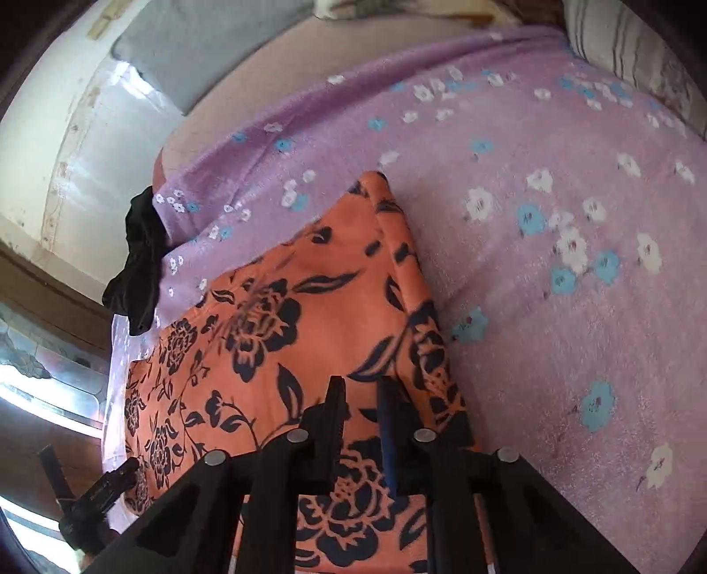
farther from camera: point (542,249) or the black garment at (141,264)? Answer in a sentence.
The black garment at (141,264) is deeper.
Tell me whether point (310,436) is closer to the camera than point (366,96).
Yes.
How far does point (252,449) lie from the point of view of this shot? Tell me briefly.
Roughly 14.8 centimetres.
Which has the lower depth value, point (313,101) or point (411,422)? Answer in a sentence.
It looks like point (411,422) is nearer.
Guess how far point (406,533) is from the lens. Tell me briefly.
Somewhere near 8.1 centimetres.
